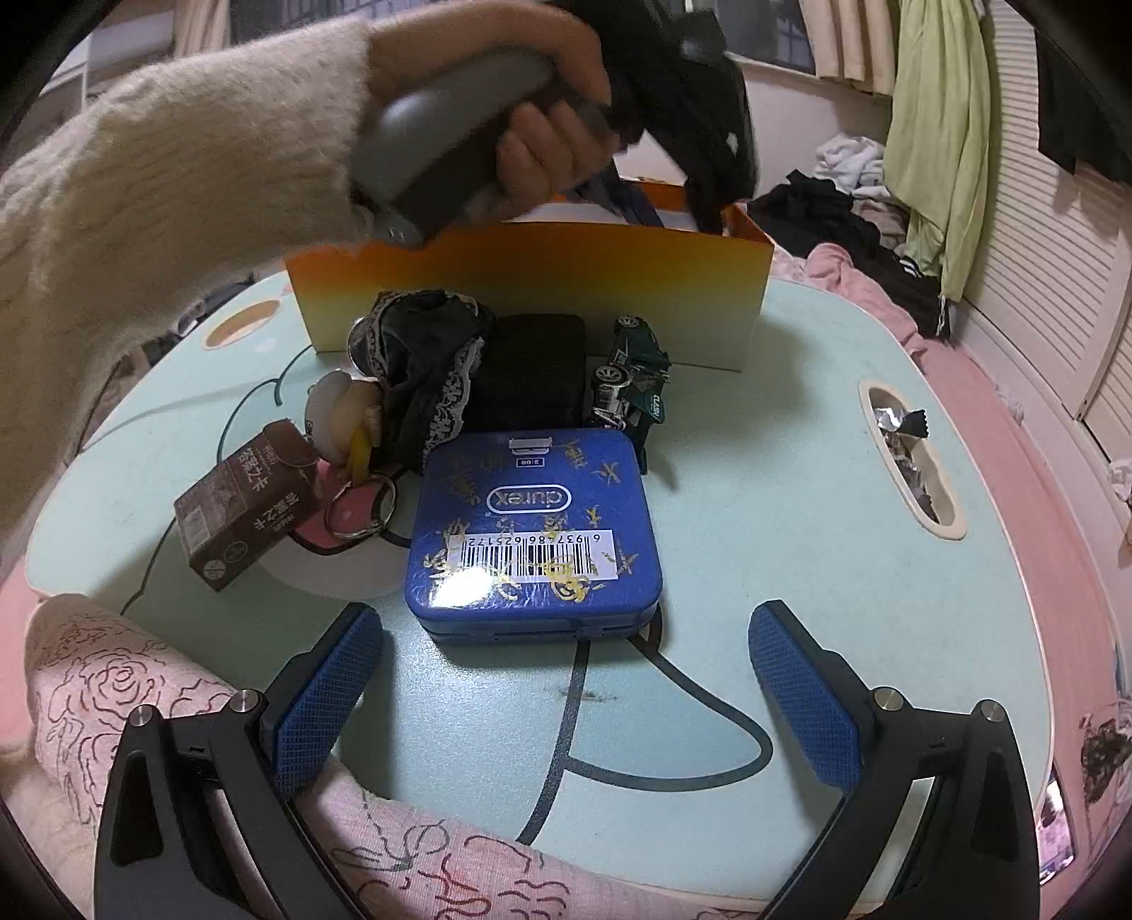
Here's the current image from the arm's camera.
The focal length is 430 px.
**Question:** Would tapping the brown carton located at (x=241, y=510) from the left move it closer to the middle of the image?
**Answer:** yes

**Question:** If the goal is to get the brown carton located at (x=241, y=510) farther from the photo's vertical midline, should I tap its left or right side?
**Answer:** right

